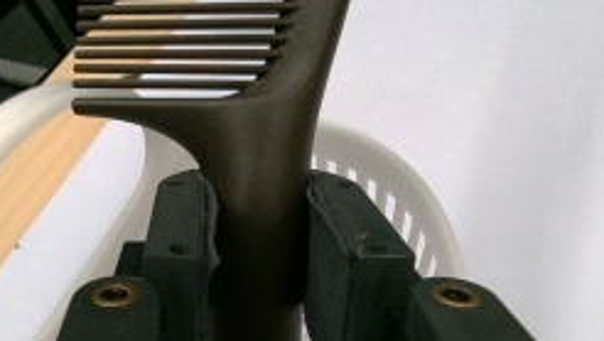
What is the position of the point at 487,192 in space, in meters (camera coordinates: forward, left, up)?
(0.254, -0.081, -0.011)

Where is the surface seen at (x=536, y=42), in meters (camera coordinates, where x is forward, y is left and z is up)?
(0.318, -0.125, 0.068)

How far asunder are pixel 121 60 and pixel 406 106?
21.5cm

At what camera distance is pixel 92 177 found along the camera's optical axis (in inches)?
11.05

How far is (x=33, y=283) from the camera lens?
0.24 meters

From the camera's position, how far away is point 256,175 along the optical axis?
9.6 cm

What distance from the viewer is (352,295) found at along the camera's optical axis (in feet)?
0.26

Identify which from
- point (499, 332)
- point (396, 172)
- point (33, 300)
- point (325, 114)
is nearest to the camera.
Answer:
point (499, 332)

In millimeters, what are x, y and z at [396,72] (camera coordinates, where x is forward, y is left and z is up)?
(314, -51, 54)

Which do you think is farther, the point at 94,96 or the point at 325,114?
the point at 325,114

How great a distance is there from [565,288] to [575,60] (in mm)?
139

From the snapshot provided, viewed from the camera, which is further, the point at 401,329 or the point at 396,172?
the point at 396,172

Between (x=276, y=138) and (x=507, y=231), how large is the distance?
0.17 m

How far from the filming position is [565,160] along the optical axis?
0.26 metres

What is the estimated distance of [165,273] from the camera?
7.5 cm

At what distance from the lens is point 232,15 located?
9.9 cm

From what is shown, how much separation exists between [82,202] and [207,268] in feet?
0.70

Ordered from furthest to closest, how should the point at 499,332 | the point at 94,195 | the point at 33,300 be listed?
the point at 94,195 > the point at 33,300 > the point at 499,332

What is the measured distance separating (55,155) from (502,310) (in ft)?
0.94

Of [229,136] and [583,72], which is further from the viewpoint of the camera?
[583,72]

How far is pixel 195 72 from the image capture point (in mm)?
98

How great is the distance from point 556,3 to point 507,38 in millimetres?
41

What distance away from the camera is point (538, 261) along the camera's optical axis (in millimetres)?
229
